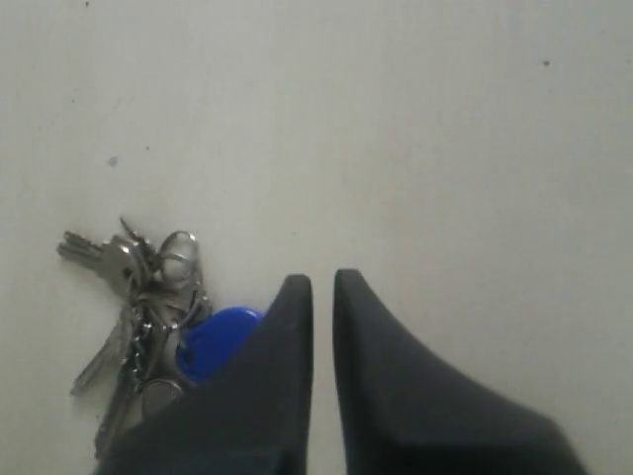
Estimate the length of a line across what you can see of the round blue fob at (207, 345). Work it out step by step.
Physical size ≈ 3.3 cm
Opposite edges: (181, 372), (245, 308)
Size in the image = sqrt((245 - 181)^2 + (372 - 308)^2) = 91 px
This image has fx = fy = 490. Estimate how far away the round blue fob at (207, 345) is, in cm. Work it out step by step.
Distance = focal length * physical size / size in the image = 490 * 3.3 / 91 = 17.8 cm
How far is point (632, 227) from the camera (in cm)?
12.9
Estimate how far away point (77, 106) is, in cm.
21.5
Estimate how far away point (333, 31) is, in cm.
17.0
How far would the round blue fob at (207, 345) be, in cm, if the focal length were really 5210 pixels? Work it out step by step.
Distance = focal length * physical size / size in the image = 5210 * 3.3 / 91 = 188.9 cm
